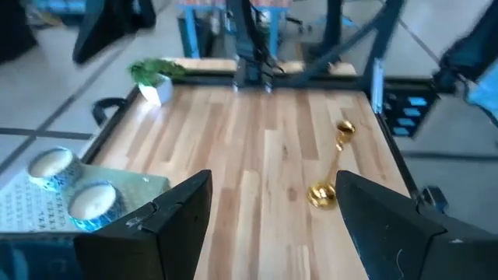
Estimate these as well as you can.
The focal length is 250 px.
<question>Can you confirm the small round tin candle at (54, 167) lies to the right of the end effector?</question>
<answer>no</answer>
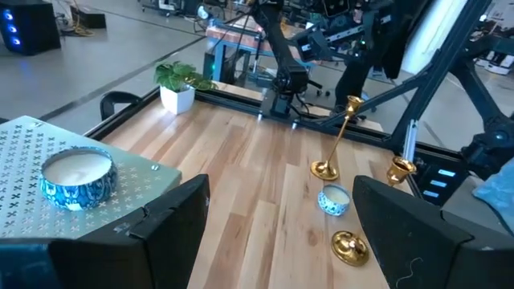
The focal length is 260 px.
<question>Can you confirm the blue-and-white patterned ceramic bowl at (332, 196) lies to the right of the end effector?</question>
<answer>yes</answer>
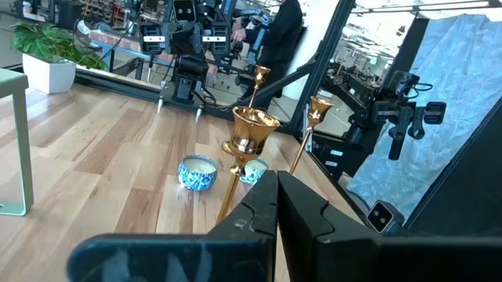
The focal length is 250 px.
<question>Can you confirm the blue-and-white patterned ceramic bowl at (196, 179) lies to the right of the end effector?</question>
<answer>no</answer>
